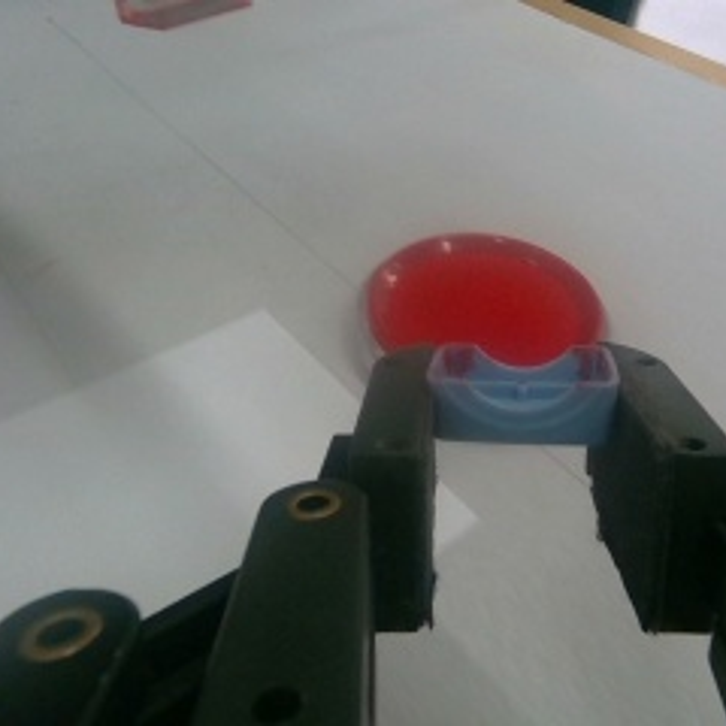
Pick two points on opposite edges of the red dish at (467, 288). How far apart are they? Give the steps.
Real size ≈ 7.4 cm
Edges: (370, 284), (599, 311)
Size in pixels = √((599 − 370)² + (311 − 284)²) = 231 px
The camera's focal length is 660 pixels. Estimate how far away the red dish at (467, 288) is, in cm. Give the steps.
Depth = focal length × real size / size in pixels = 660 × 7.4 / 231 = 21.1 cm
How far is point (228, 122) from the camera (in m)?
0.312
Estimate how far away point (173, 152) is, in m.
0.288
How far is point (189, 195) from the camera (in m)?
0.265
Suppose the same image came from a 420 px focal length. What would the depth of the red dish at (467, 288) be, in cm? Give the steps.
Depth = focal length × real size / size in pixels = 420 × 7.4 / 231 = 13.5 cm
